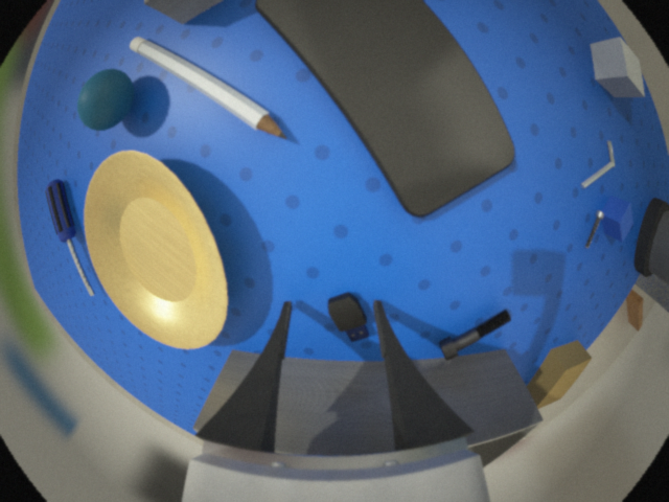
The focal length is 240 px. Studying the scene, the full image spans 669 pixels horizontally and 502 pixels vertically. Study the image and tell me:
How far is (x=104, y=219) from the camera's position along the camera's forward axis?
0.113 m

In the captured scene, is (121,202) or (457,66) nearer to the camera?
(457,66)

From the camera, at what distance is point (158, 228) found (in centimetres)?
12.1

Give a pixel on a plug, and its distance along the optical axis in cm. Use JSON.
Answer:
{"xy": [348, 316], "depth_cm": 13.0}

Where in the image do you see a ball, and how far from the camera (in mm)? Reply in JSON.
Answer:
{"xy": [115, 105], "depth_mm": 73}

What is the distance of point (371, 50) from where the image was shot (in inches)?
3.00

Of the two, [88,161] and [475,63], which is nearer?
[475,63]

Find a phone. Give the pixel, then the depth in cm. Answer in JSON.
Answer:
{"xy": [400, 93], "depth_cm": 8.4}

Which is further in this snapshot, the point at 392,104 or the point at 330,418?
the point at 330,418

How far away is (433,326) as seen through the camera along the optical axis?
0.140 meters

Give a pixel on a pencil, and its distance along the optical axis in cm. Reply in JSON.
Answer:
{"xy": [208, 87], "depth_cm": 8.4}

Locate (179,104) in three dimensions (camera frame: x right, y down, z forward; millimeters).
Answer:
(-87, -82, 95)

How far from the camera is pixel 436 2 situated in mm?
65

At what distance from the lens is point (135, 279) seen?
140 millimetres

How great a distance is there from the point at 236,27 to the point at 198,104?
0.156ft

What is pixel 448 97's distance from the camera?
0.082 metres

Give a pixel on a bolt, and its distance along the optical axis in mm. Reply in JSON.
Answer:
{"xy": [473, 335], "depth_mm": 129}

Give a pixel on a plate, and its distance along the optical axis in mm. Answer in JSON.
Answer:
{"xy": [155, 251], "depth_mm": 128}

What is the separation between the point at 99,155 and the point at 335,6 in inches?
7.35

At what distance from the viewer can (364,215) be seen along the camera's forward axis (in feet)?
0.377

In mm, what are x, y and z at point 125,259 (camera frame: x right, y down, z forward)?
(-162, 7, 134)

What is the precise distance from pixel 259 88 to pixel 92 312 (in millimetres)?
322

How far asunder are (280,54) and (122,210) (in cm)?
14.3
